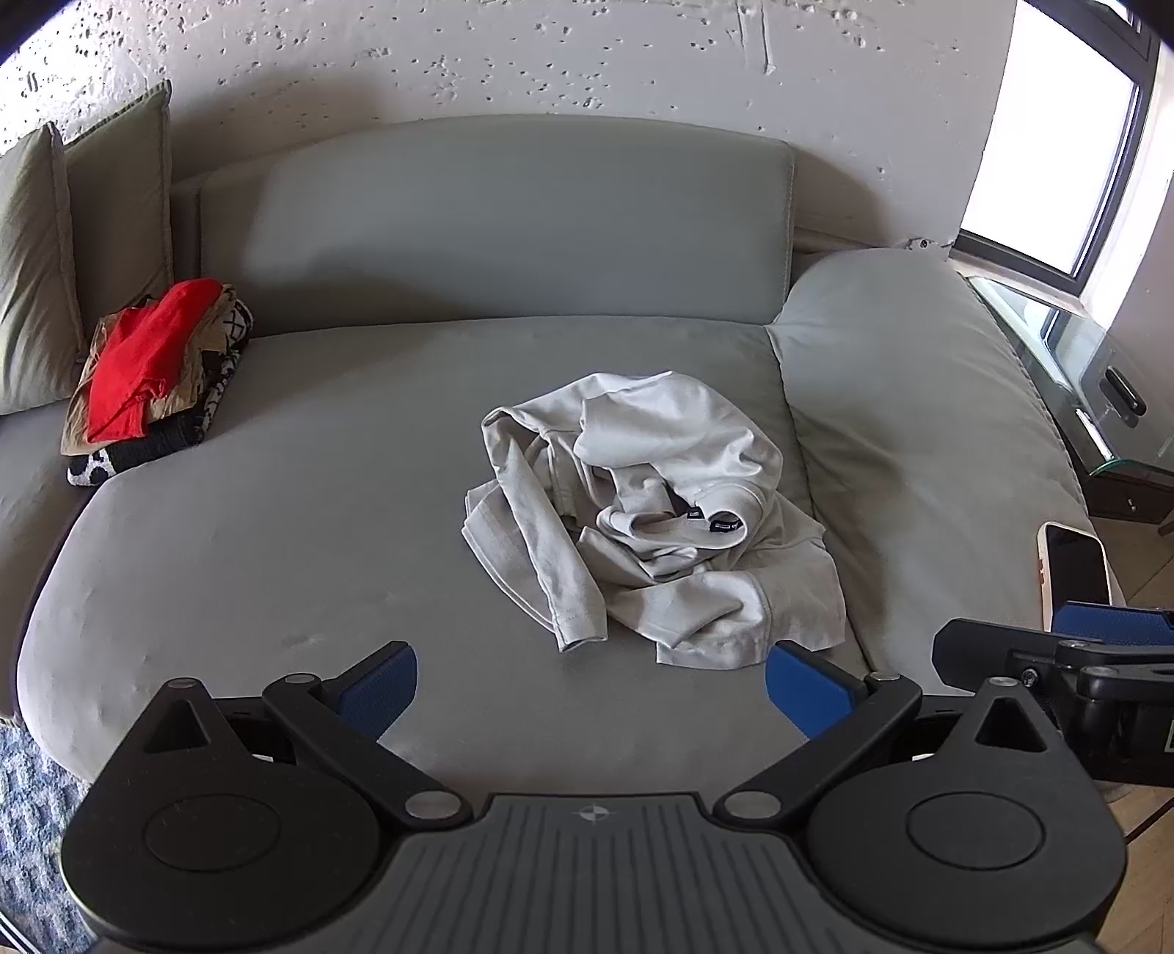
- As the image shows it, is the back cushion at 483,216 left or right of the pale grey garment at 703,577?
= left
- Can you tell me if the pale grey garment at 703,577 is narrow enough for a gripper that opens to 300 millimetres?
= yes
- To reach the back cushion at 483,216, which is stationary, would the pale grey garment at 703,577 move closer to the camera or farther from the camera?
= farther
